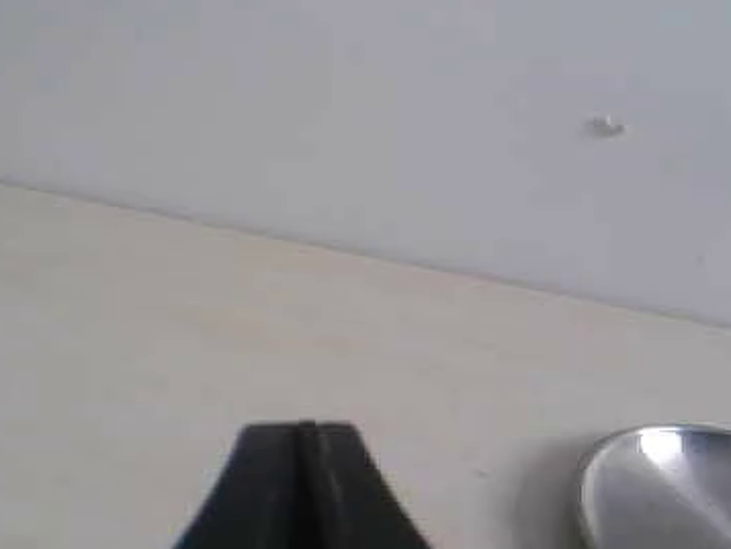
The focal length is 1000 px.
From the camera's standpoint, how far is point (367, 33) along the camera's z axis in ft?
2.102

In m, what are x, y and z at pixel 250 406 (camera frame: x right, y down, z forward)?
(-0.060, 0.068, 0.523)

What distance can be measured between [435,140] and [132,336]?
24.5 cm

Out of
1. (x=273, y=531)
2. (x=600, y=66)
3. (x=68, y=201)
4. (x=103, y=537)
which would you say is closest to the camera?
(x=273, y=531)

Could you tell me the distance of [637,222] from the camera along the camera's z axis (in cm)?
69.7

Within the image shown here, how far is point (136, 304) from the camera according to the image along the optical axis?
23.32 inches

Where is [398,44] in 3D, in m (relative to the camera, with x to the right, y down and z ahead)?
(0.021, -0.148, 0.644)

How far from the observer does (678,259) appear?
2.322 ft

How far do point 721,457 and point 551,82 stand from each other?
0.251 meters

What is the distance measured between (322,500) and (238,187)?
0.614m

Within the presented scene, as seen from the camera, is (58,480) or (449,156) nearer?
(58,480)

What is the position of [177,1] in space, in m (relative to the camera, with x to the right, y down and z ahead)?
(-0.121, -0.176, 0.636)

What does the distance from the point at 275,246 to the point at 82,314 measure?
0.561 ft

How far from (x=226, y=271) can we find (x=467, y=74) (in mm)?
202

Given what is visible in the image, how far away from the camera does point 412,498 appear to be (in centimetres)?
48.4

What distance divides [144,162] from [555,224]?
288 mm

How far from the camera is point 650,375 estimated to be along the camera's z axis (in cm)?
64.5

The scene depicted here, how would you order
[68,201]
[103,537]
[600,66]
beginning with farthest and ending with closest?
1. [68,201]
2. [600,66]
3. [103,537]

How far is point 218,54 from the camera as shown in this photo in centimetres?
65.2

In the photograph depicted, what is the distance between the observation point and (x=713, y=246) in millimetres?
702

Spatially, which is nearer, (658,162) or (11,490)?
(11,490)

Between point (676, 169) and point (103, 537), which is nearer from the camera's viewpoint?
point (103, 537)

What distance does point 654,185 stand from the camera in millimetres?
683
